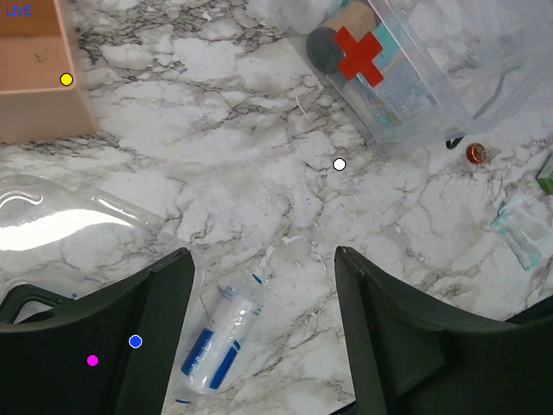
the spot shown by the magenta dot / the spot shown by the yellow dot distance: 0.272 m
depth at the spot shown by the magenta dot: 0.068 m
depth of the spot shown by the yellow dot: 0.265 m
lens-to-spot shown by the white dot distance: 0.351 m
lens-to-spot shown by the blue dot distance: 0.088 m
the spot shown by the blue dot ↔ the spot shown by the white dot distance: 0.293 m
